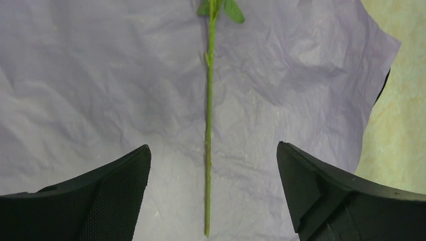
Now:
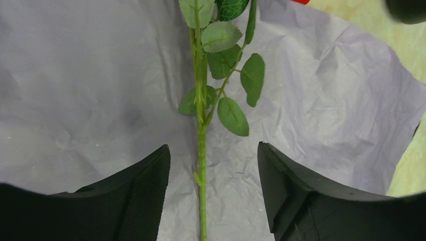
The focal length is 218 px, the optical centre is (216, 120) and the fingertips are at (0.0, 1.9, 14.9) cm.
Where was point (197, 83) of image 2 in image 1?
out of view
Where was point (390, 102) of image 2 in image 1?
[359, 41]
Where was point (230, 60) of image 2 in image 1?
out of view
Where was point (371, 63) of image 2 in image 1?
[339, 0]
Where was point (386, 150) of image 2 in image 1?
[361, 89]
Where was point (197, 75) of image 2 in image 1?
out of view
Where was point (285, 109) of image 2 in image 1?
[273, 28]
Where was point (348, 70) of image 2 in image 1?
[321, 3]
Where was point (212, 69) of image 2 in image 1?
out of view
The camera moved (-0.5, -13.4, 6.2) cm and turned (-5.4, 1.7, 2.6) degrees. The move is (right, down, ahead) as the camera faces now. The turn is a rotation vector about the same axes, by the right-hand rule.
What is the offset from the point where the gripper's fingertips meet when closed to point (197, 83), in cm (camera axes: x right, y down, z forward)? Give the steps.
Same point in image 1: out of view, so can't triangulate
Estimated depth ≈ 14.6 cm
Right of the camera = (x - centre x) · depth / focal length = (197 - 216) · 14.6 / 218 = -1.3 cm
Down from the camera = (y - centre y) · depth / focal length = (83 - 120) · 14.6 / 218 = -2.5 cm
Offset = (right, down, depth) - fingertips = (-1.3, -2.5, 14.6) - (0.0, 1.9, 14.9) = (-1.3, -4.4, -0.3) cm
Between the fingers? no
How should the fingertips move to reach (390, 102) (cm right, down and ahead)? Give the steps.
Same point in image 1: (359, 41)
Lens distortion: small
Corrected for the turn = (359, 41) rotated by (5.4, -1.7, -2.6) degrees = (351, 12)
Disparity in y = 12 - 102 = -90 px
Pixels from centre = 12 - 120 = -108 px
Depth = (focal length · move down - pixels from centre · move ahead) / disparity = (218 · (-13.4) - (-108) · 6.2) / (-90) = (-2921.2 - (-669.6)) / (-90) = -2251.6 / (-90) = 25.0 cm
Right of the camera ≈ 20.2 cm
Down from the camera ≈ -2.1 cm
Offset = (right, down, depth) - fingertips = (20.2, -2.1, 25.0) - (0.0, 1.9, 14.9) = (20.2, -4.0, 10.1) cm
Between the fingers? no
